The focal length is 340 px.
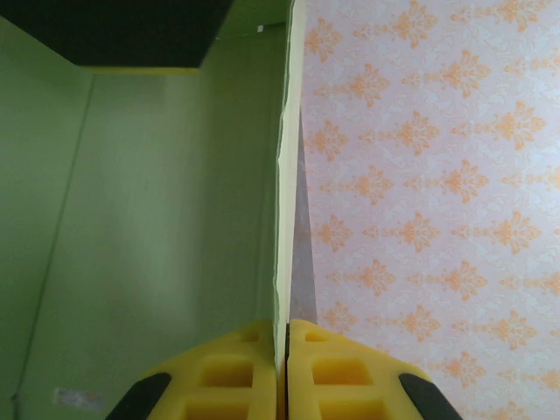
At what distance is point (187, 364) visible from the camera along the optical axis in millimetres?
66

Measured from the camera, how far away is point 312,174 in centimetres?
52.8

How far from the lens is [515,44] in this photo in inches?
16.64

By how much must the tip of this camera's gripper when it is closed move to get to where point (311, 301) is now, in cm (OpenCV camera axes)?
(4.2, 11.1, 43.6)

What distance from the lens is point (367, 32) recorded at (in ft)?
1.542

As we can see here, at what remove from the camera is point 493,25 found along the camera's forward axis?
42.6 cm

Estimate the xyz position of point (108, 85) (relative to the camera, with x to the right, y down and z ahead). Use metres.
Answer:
(-0.093, -0.065, 0.181)

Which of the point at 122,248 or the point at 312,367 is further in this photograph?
the point at 122,248

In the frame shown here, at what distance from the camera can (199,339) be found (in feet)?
0.499

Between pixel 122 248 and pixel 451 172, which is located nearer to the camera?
pixel 122 248

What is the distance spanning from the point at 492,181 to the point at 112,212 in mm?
467

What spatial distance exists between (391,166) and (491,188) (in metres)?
0.134

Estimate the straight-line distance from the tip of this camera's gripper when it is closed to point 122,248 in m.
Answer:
0.112

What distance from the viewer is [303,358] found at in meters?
0.069

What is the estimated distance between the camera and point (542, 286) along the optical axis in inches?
18.19

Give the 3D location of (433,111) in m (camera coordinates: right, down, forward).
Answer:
(0.204, -0.130, 0.464)

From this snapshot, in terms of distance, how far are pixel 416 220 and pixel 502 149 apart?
0.144 m

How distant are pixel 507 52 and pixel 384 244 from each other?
29.7 centimetres

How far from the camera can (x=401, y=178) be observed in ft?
1.614

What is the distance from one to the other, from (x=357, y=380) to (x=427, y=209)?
1.514ft

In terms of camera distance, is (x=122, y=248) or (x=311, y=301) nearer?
(x=122, y=248)

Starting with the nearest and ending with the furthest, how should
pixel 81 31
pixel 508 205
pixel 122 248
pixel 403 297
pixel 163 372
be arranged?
pixel 163 372 < pixel 81 31 < pixel 122 248 < pixel 508 205 < pixel 403 297

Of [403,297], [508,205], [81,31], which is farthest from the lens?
[403,297]

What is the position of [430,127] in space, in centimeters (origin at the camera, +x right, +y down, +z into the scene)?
(20.3, -11.0, 46.8)

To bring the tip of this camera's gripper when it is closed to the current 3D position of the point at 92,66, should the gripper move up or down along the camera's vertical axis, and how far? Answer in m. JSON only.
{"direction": "up", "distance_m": 0.078}

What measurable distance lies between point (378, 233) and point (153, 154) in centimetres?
40.7

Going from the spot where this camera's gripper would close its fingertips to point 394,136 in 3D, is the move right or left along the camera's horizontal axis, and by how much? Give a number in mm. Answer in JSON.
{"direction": "right", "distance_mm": 157}
